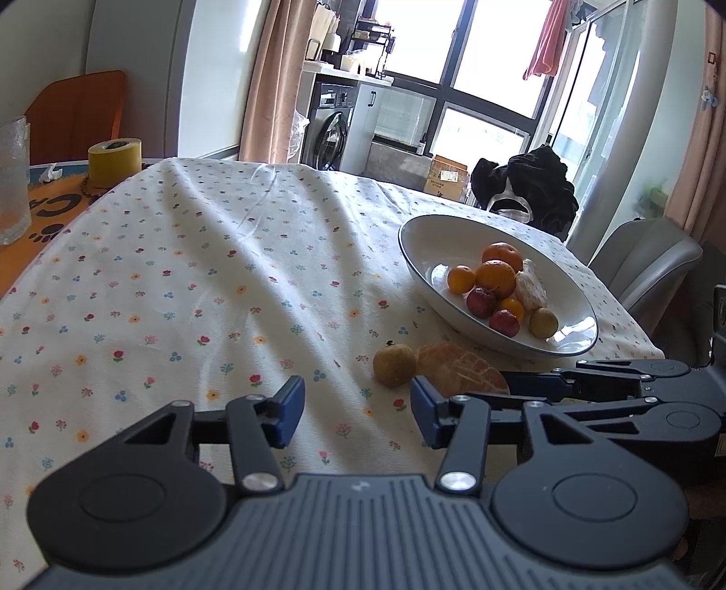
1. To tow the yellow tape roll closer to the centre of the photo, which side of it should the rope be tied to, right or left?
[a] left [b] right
b
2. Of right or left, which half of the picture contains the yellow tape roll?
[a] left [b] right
a
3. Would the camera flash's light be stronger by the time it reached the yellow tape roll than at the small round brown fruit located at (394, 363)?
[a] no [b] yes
a
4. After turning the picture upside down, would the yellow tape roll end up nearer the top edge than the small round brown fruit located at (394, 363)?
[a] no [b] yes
a
